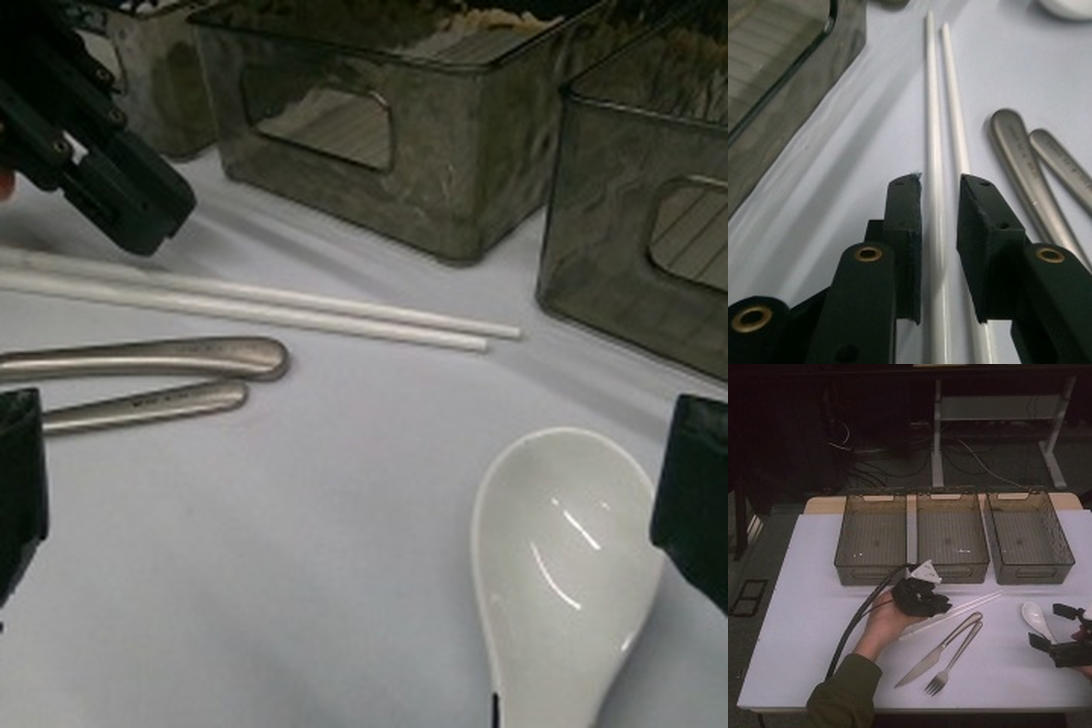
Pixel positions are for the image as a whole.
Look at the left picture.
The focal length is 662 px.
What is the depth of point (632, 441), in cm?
18.6
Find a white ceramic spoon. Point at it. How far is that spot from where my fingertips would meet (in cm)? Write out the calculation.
Where the fingertips would meet: pixel (333, 403), depth: about 11.2 cm
White ceramic spoon: pixel (565, 571), depth: about 15.0 cm
Forward = object depth - fingertip depth = 15.0 - 11.2 = 3.8 cm
Right of the fingertips: about 5.6 cm
Down from the fingertips: about 4.1 cm
Distance = sqrt(forward^2 + right^2 + down^2) = sqrt(3.8^2 + 5.6^2 + 4.1^2) = 7.9 cm
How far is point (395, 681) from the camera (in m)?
0.15
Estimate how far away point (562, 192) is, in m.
0.20
